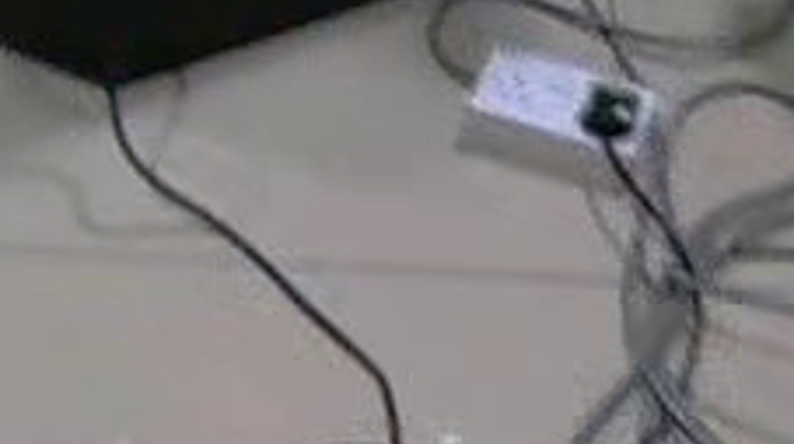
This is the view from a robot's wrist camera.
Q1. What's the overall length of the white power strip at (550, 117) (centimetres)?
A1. Estimated 14.0 cm.

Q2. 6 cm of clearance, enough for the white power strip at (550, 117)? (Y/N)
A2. N

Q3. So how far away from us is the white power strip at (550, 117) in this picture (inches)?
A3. Looks like 42.5 in.

